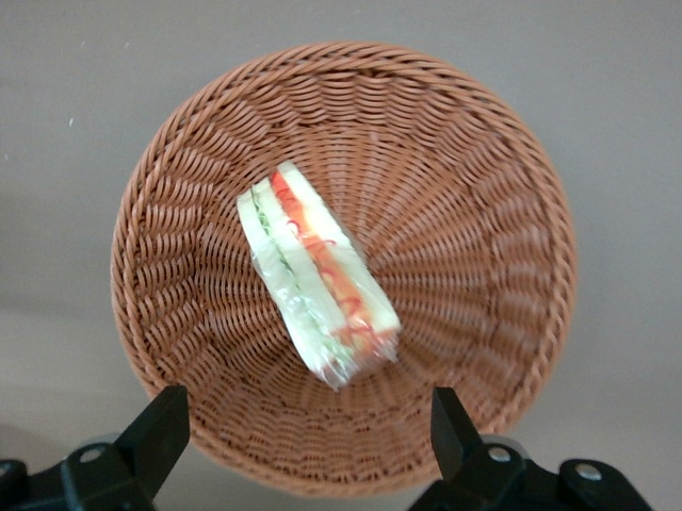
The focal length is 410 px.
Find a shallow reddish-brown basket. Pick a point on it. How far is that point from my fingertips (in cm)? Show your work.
Where the fingertips would meet: pixel (313, 393), depth: about 16.3 cm
Shallow reddish-brown basket: pixel (434, 175), depth: about 28.9 cm
Forward = object depth - fingertip depth = 28.9 - 16.3 = 12.6 cm
Right of the fingertips: about 7.5 cm
Down from the fingertips: about -11.3 cm
Distance = sqrt(forward^2 + right^2 + down^2) = sqrt(12.6^2 + 7.5^2 + (-11.3)^2) = 18.5 cm
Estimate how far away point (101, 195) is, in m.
0.308
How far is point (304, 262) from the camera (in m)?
0.199
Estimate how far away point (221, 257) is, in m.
0.297
